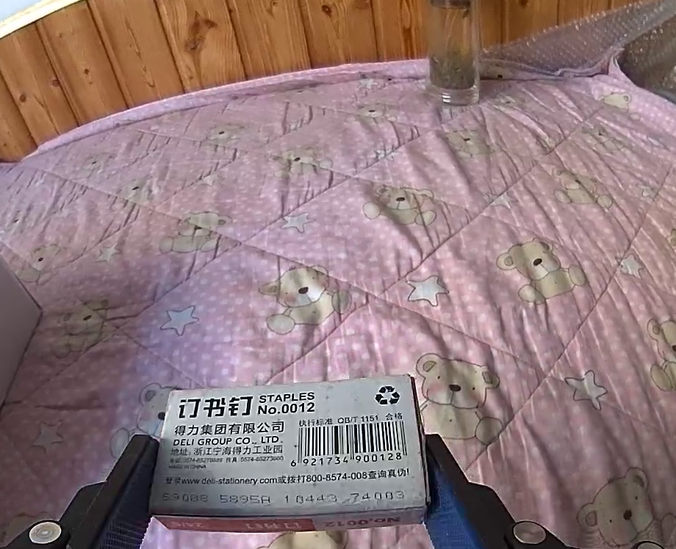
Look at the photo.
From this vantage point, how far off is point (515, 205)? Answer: 36.3 cm
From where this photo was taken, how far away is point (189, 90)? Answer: 58.9 cm
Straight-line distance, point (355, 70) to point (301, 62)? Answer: 7.4 cm
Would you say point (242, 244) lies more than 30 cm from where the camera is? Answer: Yep
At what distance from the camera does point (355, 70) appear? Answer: 57.0 cm
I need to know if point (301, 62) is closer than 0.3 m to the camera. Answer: Nope
